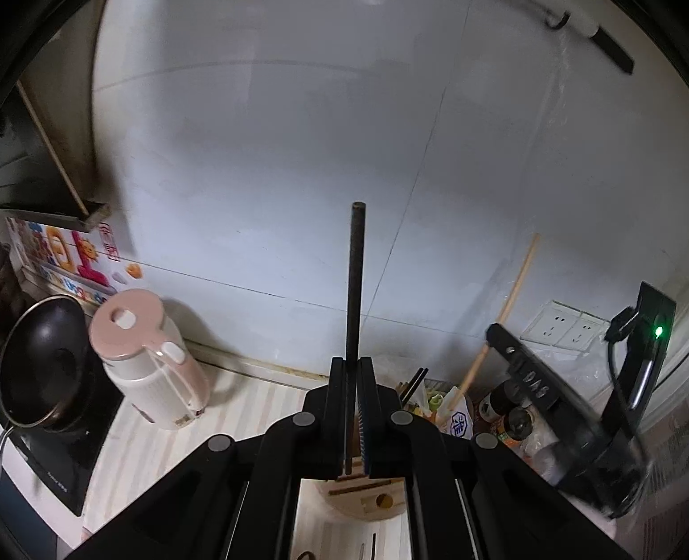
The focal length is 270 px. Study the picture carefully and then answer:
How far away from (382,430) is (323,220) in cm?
24.6

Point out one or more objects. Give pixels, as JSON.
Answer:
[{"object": "thin dark rigid chopstick", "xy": [356, 275]}]

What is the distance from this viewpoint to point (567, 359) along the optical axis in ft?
1.296

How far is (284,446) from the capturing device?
2.47 inches

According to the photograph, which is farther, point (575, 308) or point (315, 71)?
point (575, 308)

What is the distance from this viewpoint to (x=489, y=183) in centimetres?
23.7

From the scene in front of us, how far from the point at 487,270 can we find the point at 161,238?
44.6 centimetres

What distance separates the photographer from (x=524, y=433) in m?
0.325

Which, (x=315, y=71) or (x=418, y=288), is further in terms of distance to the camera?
(x=418, y=288)

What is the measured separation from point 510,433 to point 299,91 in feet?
1.780

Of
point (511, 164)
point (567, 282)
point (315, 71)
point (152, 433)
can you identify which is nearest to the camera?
point (315, 71)

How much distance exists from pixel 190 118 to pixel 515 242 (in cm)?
39.2

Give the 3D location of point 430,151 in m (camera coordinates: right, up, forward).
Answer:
(0.080, 0.123, 0.228)

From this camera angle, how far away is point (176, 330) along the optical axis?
13.13 inches

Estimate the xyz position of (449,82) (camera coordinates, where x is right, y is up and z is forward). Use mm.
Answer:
(91, 177, 182)

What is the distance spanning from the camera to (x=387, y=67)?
0.595 feet

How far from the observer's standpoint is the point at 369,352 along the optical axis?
43.0cm

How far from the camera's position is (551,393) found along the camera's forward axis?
3.65 inches
